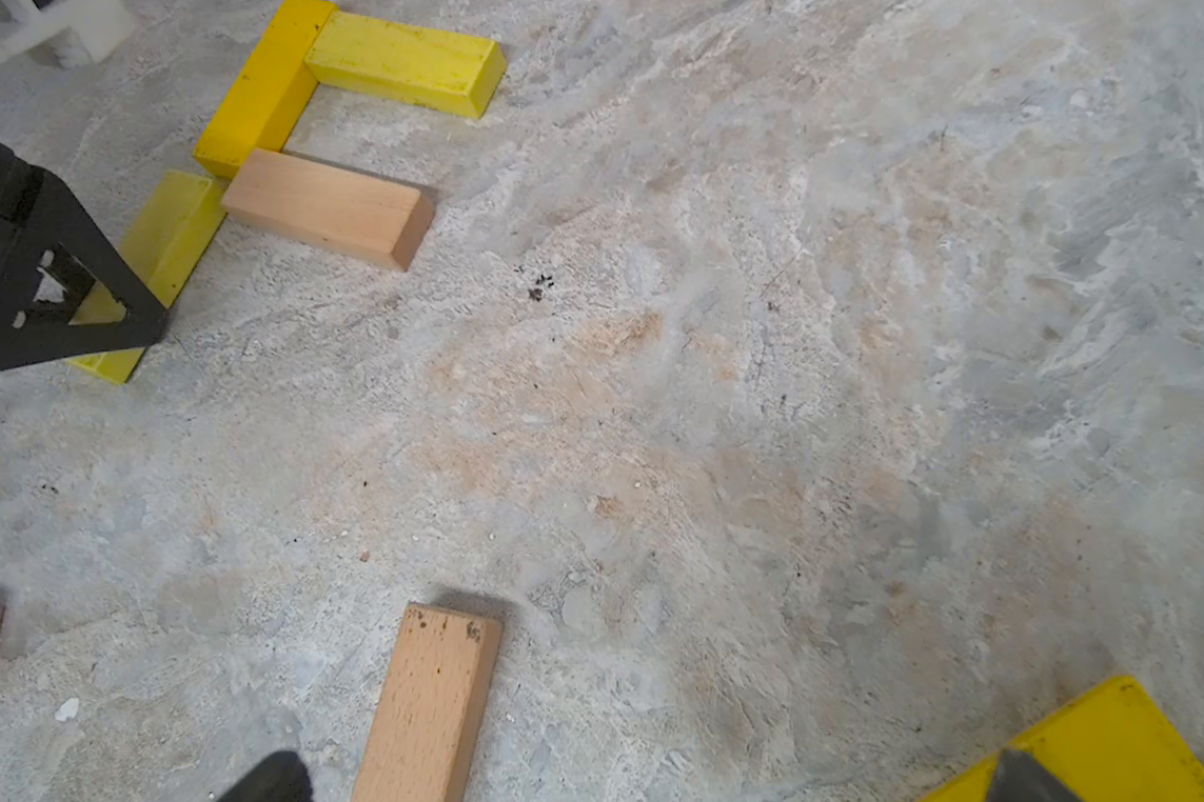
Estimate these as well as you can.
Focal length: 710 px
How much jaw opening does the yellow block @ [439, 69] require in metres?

Approximately 0.032 m.

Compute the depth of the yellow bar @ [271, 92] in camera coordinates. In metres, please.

Approximately 0.322 m.

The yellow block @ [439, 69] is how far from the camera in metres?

Approximately 0.306 m.

